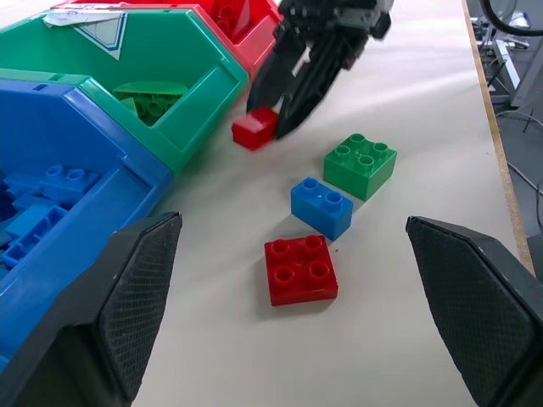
pixel [355, 318] distance from lens (millimetres) = 152
camera depth of pixel [252, 147] (millimetres) = 240
pixel [315, 291] z-depth (millimetres) = 154
closer one (pixel [353, 390], pixel [314, 175]) = pixel [353, 390]
pixel [176, 130] camera depth (millimetres) = 203
dist pixel [314, 175] to pixel [176, 130] (millimetres) = 93
